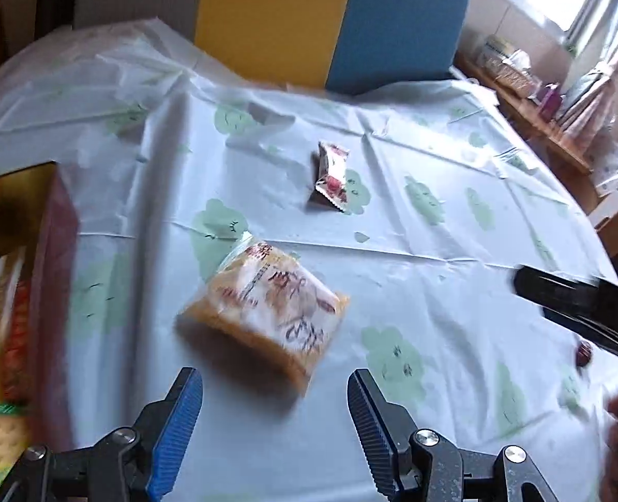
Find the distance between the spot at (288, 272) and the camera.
approx. 18.9 centimetres
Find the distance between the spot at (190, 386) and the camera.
approx. 9.6 centimetres
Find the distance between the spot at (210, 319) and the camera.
approx. 16.0 centimetres
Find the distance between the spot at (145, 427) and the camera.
approx. 6.8 centimetres
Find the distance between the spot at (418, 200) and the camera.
approx. 31.1 centimetres
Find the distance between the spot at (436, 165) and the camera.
approx. 36.9 centimetres
